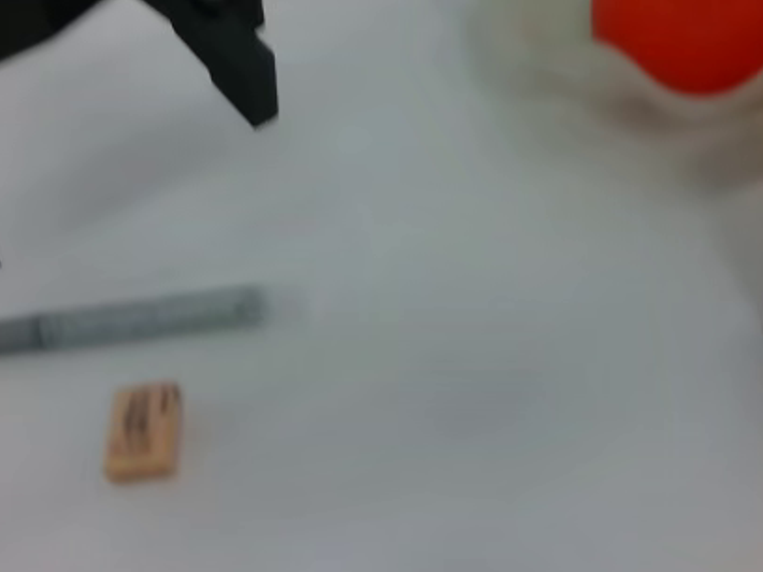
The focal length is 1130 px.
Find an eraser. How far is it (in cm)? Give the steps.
Pixel: (146, 412)
Endpoints: (141, 479), (147, 385)
Size in pixels = sqrt((147 - 141)^2 + (479 - 385)^2) = 94 px
Real size ≈ 3.3 cm
Distance from the camera = focal length * real size / size in pixels = 1130 * 3.3 / 94 = 39.7 cm
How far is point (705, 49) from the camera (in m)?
0.426
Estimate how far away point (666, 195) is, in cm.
42.7
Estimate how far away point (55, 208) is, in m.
0.475
